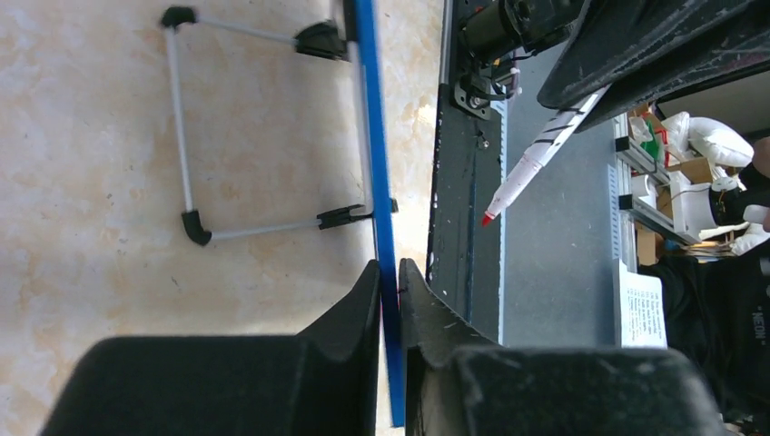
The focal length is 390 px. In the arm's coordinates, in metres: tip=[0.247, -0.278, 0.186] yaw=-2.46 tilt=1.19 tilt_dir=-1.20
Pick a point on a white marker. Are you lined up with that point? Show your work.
White marker: at (559, 127)
Where the gripper would land if lowered straight down: (243, 285)
Gap right in the image ≈ 0.048 m
Gap up in the image ≈ 0.055 m
Image right, in the arm's axes = (cos(yaw), sin(yaw)) = (cos(-2.46), sin(-2.46)) = (-0.777, -0.630)
Image up, in the arm's axes = (-sin(yaw), cos(yaw)) = (0.630, -0.777)
Move = gap right × image right + gap up × image up = 0.048 × (-0.777, -0.630) + 0.055 × (0.630, -0.777) = (-0.003, -0.073) m
Goal = tip + move = (0.247, -0.278) + (-0.003, -0.073) = (0.244, -0.351) m
Length of the move = √((-0.003)² + (-0.073)²) = 0.073 m
Lined up (within 0.02 m)? 0.073 ≥ 0.02, so no
